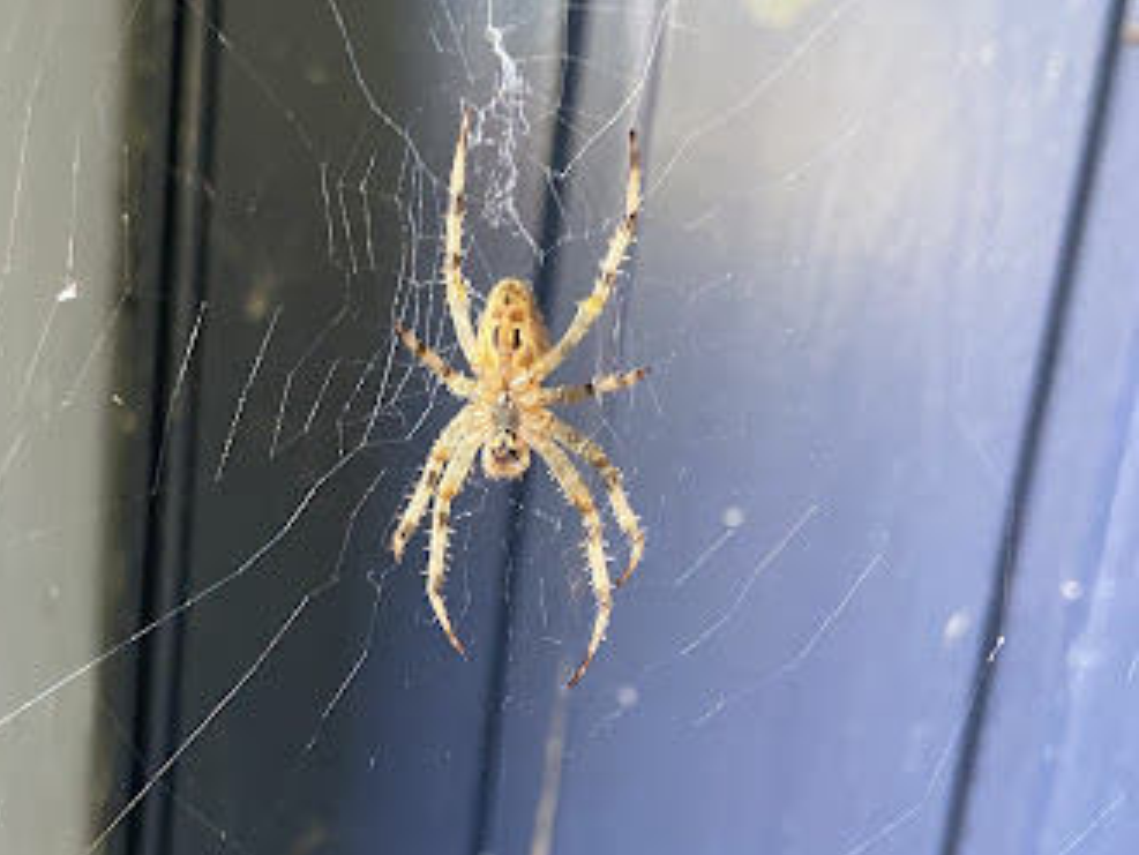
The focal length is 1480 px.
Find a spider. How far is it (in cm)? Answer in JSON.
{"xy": [517, 410], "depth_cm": 10.6}
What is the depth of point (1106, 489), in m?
0.091
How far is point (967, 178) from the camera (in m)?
0.089
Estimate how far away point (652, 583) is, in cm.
9.6
